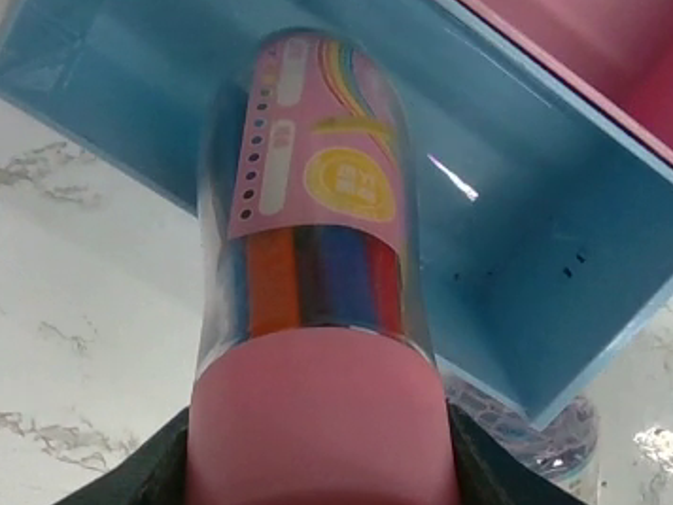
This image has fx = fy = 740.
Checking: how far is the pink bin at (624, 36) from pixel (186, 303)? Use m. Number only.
0.170

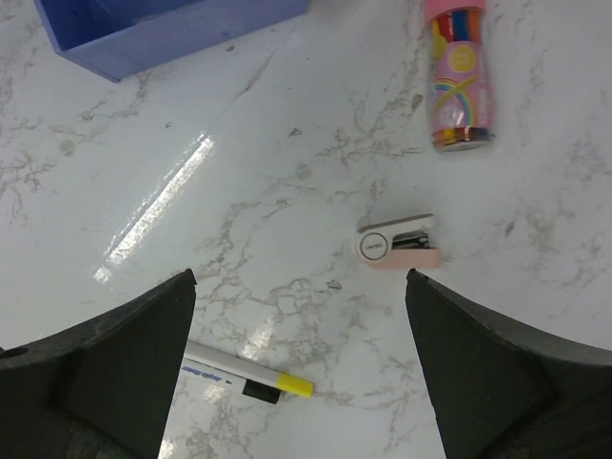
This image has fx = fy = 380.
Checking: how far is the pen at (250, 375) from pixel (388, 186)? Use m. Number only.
0.191

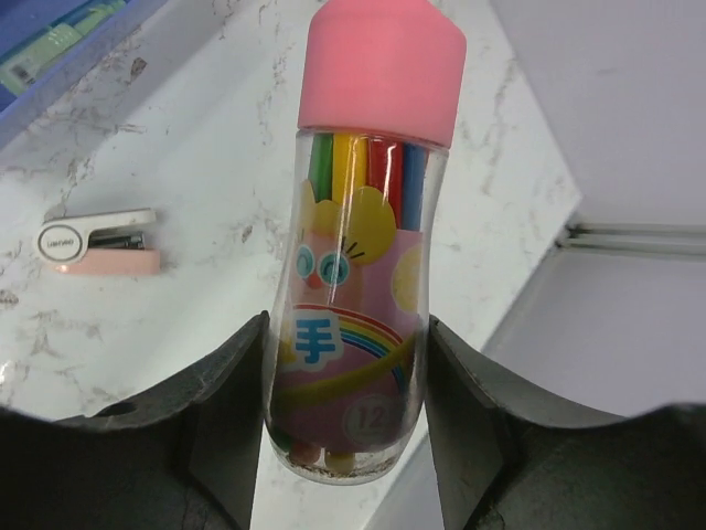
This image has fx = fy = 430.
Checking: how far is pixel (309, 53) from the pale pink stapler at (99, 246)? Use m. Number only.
0.207

